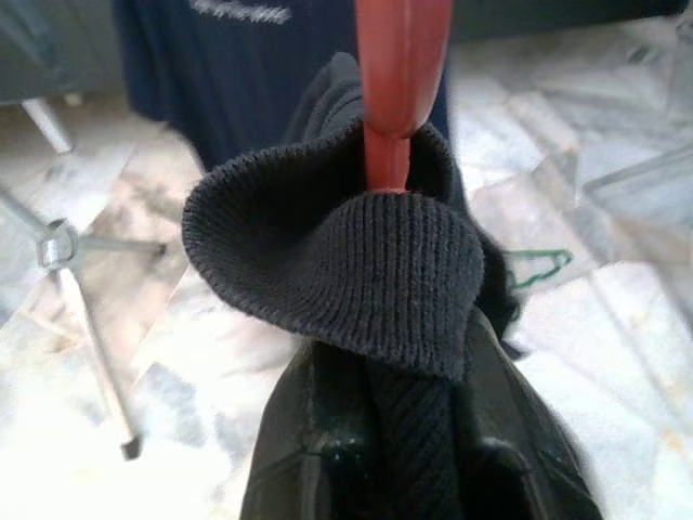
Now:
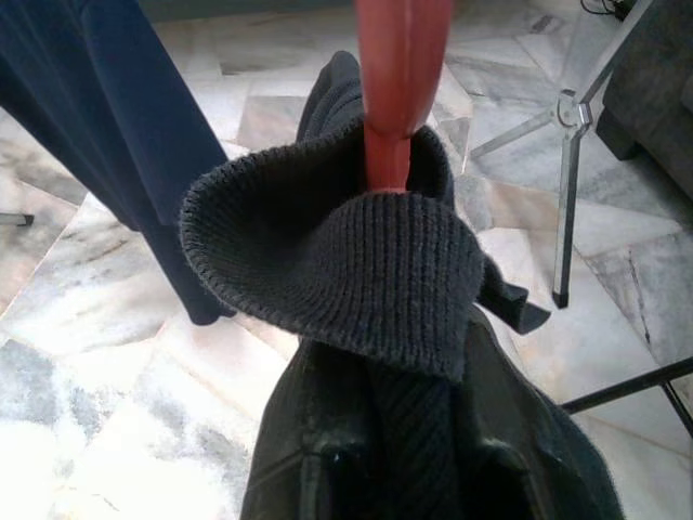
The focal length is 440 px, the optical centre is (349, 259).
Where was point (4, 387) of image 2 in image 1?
[152, 408]
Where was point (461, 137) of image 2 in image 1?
[571, 169]
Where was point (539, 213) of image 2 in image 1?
[665, 247]
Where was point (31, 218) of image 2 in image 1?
[164, 247]
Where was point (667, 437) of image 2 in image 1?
out of view
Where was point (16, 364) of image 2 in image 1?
[162, 386]
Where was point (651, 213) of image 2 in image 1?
out of view
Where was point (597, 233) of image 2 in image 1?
out of view
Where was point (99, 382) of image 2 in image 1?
[239, 408]
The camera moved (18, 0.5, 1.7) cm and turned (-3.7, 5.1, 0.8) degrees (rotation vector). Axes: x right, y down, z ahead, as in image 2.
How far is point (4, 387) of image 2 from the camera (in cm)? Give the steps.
Match in image 1: (152, 408)
Lens distortion: small
With the camera's turn undone = (152, 408) rotated by (3.7, -5.1, -0.8) degrees = (110, 386)
Shift in x = 110 − 4 = 106 px
Pixels from centre = 110 − 349 = -239 px
Depth = (focal length × move right − pixels from centre × move ahead) ÷ shift = (440 × 18 − (-239) × 1.7) ÷ 106 = (7920 − (-406.3)) ÷ 106 = 8326.3 ÷ 106 = 78.5 cm
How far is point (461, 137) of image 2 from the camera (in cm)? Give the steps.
Match in image 1: (571, 169)
Lens distortion: small
With the camera's turn undone = (571, 169) rotated by (3.7, -5.1, -0.8) degrees = (525, 140)
Shift in x = 525 − 461 = 64 px
Pixels from centre = 525 − 349 = 176 px
Depth = (focal length × move right − pixels from centre × move ahead) ÷ shift = (440 × 18 − 176 × 1.7) ÷ 64 = (7920 − 299.2) ÷ 64 = 7620.8 ÷ 64 = 119.1 cm
